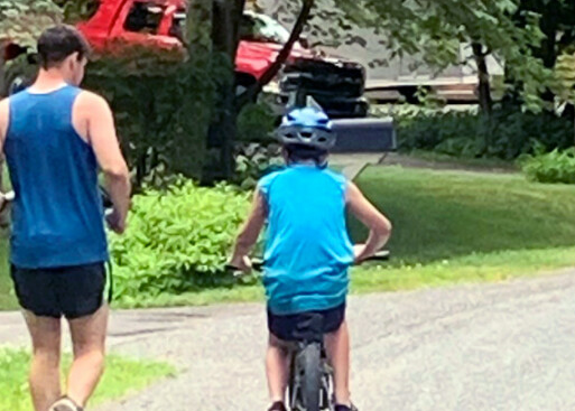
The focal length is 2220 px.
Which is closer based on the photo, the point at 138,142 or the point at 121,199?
the point at 121,199

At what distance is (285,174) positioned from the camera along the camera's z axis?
9.14 m

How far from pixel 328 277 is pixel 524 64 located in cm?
1761

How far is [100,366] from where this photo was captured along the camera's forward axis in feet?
29.9

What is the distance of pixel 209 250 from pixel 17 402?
28.7ft

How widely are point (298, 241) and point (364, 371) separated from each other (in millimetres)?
4200

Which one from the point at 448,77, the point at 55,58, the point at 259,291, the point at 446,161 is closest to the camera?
the point at 55,58

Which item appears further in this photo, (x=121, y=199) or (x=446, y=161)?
(x=446, y=161)

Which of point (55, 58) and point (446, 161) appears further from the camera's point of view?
point (446, 161)

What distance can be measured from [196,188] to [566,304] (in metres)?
5.41

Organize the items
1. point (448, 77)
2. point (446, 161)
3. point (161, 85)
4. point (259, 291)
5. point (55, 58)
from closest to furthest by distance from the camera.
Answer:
1. point (55, 58)
2. point (259, 291)
3. point (161, 85)
4. point (446, 161)
5. point (448, 77)

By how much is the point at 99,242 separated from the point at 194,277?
1136cm

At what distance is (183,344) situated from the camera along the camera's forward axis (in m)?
14.6

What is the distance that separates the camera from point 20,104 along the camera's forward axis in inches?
348

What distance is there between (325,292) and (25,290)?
1216mm

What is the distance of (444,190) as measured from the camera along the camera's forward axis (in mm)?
30822

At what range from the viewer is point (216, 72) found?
993 inches

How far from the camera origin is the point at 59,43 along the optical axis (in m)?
8.88

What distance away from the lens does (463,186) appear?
3136 centimetres

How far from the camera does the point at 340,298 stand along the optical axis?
29.6 ft

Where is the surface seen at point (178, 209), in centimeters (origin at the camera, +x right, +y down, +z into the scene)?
(-99, 4, 2030)

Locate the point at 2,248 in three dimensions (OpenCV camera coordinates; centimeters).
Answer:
(-317, 47, 2467)

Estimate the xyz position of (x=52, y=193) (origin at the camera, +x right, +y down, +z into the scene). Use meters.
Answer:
(-0.94, -0.05, 8.82)
